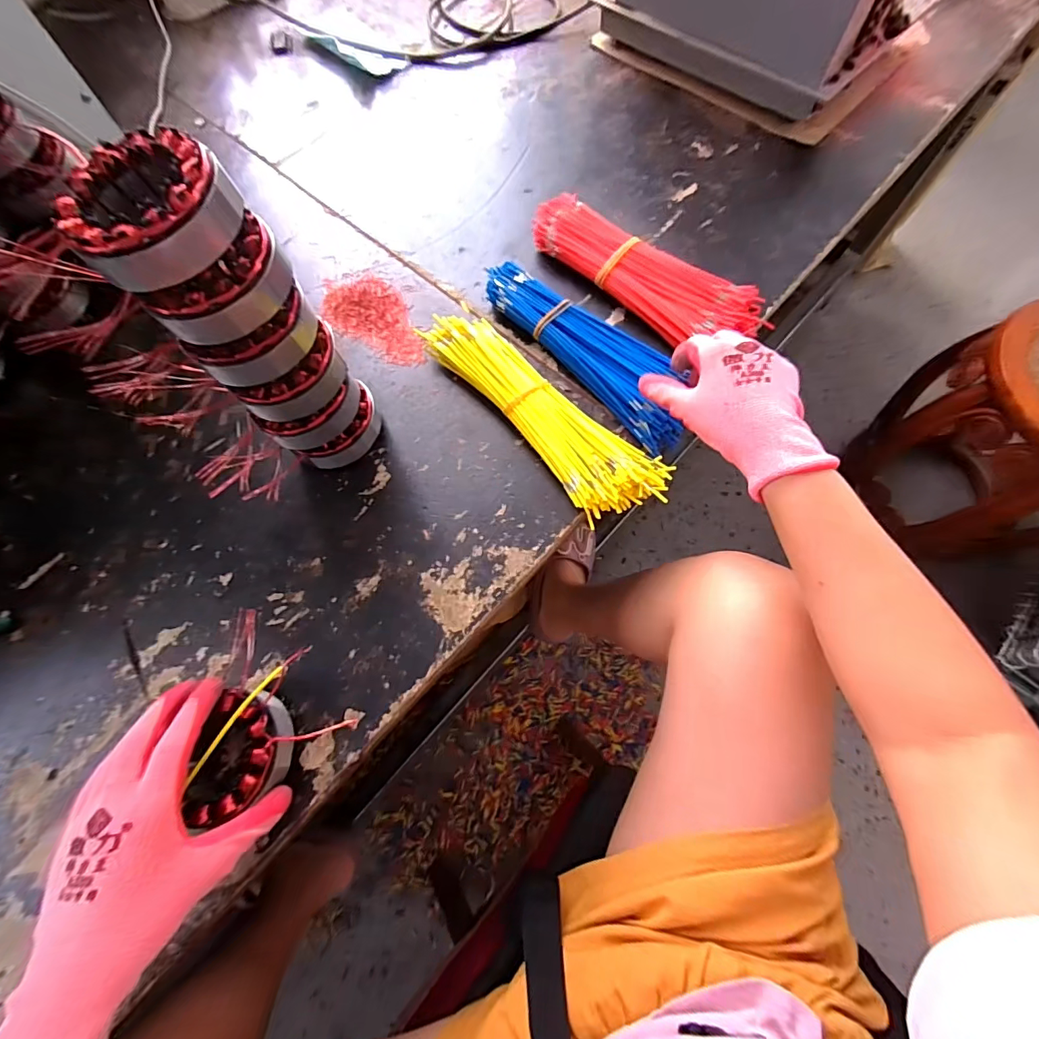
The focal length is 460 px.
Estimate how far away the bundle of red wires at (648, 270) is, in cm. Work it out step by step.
Edge pixels: (532, 220), (756, 335)
Actual size ≈ 26.4 cm
Size in the image = √((756 - 532)² + (335 - 220)²) = 252 px
Distance = focal length × actual size / size in the image = 460 × 26.4 / 252 = 48.2 cm
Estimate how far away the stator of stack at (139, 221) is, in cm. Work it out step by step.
Edge pixels: (87, 264), (205, 146)
Actual size ≈ 9.1 cm
Size in the image = √((205 - 87)² + (264 - 146)²) = 167 px
Distance = focal length × actual size / size in the image = 460 × 9.1 / 167 = 25.1 cm
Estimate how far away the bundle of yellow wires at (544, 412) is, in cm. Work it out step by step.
Edge pixels: (434, 320), (665, 502)
Actual size ≈ 27.6 cm
Size in the image = √((665 - 434)² + (502 - 320)²) = 294 px
Distance = focal length × actual size / size in the image = 460 × 27.6 / 294 = 43.2 cm
